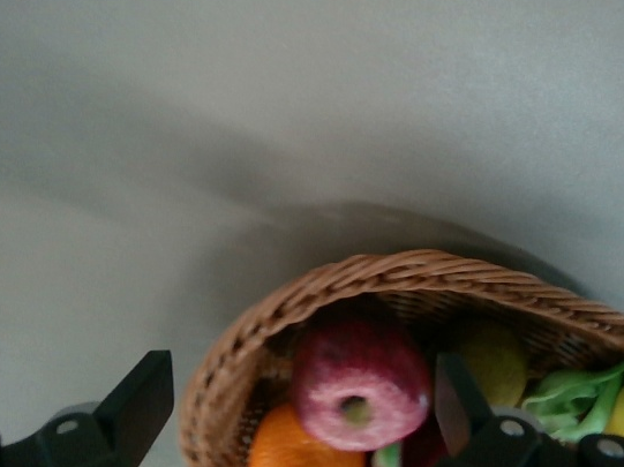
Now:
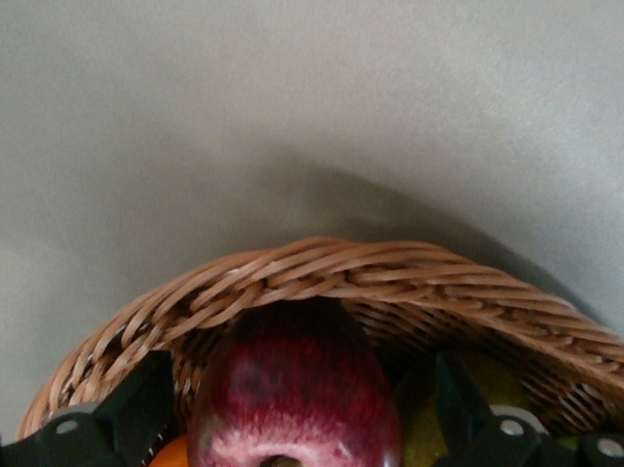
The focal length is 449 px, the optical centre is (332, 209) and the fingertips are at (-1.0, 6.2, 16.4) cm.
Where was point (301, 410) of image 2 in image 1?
[363, 365]
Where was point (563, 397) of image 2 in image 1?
[557, 345]
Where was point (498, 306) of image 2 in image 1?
[482, 283]
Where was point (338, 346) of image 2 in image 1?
[380, 324]
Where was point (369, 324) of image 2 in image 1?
[400, 308]
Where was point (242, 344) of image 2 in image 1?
[318, 330]
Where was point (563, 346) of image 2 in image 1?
[531, 304]
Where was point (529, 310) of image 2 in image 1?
[504, 283]
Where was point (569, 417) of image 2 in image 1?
[564, 361]
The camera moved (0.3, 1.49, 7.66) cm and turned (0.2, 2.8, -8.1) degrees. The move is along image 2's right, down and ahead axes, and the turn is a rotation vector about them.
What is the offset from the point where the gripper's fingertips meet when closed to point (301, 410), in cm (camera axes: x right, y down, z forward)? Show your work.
In image 1: (363, 365)
Lens distortion: small
Corrected for the turn = (363, 365) rotated by (-0.2, -2.8, 8.1) degrees = (319, 368)
Disparity in y = 368 - 410 = -42 px
Pixels from centre = 368 - 209 = 159 px
Depth = (focal length * move down - pixels from centre * move ahead) / disparity = (449 * 1.49 - 159 * 7.66) / (-42) = (669.01 - 1217.94) / (-42) = -548.93 / (-42) = 13.1 cm
Right of the camera = (x - centre x) * depth / focal length = (301 - 332) * 13.1 / 449 = -0.9 cm
Down from the camera = (y - centre y) * depth / focal length = (410 - 209) * 13.1 / 449 = 5.9 cm
From the fingertips = (right, down, depth) - fingertips = (-0.9, 5.9, 13.1) - (-1.0, 6.2, 16.4) = (0.1, -0.3, -3.3) cm
Is that point where the fingertips would close? maybe
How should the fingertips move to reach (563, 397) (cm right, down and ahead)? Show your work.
In image 1: (557, 345)
Lens distortion: small
Corrected for the turn = (557, 345) rotated by (-0.2, -2.8, 8.1) degrees = (510, 372)
Disparity in x = 510 - 563 = -53 px
Pixels from centre = 510 - 332 = 178 px
Depth = (focal length * move right - pixels from centre * move ahead) / disparity = (449 * 0.3 - 178 * 7.66) / (-53) = (134.7 - 1363.48) / (-53) = -1228.78 / (-53) = 23.2 cm
Right of the camera ~ 12.1 cm
Down from the camera ~ 9.9 cm
From the fingertips = (right, down, depth) - fingertips = (12.1, 9.9, 23.2) - (-1.0, 6.2, 16.4) = (13.1, 3.7, 6.8) cm
Is that point where the fingertips would close? no
